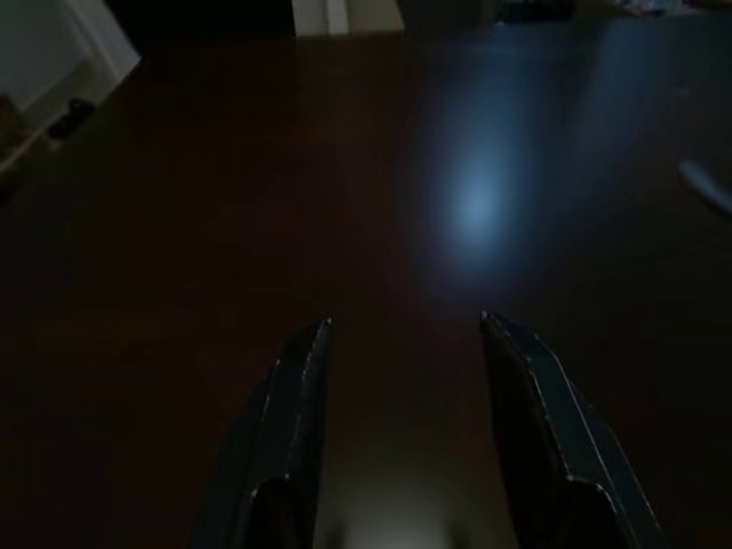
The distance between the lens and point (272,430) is seven centimetres.
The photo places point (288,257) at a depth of twenty-seven centimetres.
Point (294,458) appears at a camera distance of seven centimetres.
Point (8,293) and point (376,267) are twenty centimetres apart.
